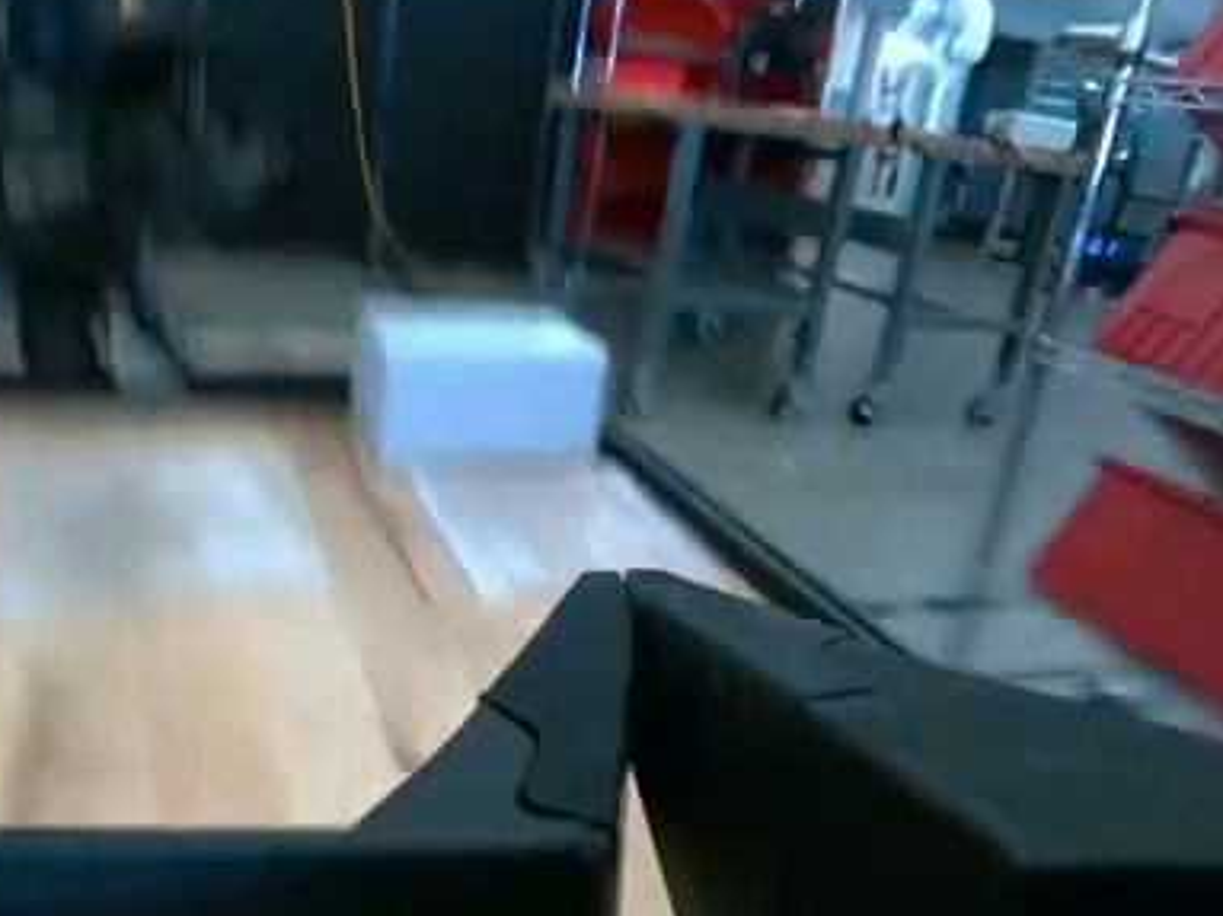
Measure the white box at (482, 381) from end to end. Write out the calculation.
Actual size ≈ 17.2 cm
Endpoints: (352, 381), (605, 381)
Apparent size = 605 - 352 = 253 px
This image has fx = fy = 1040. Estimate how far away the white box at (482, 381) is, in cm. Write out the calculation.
Distance from the camera = focal length × actual size / apparent size = 1040 × 17.2 / 253 = 70.7 cm
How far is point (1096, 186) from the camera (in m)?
1.317
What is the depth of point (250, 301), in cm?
369.3
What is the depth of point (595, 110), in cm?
405.5
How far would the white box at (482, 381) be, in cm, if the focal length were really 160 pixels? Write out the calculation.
Distance from the camera = focal length × actual size / apparent size = 160 × 17.2 / 253 = 10.9 cm
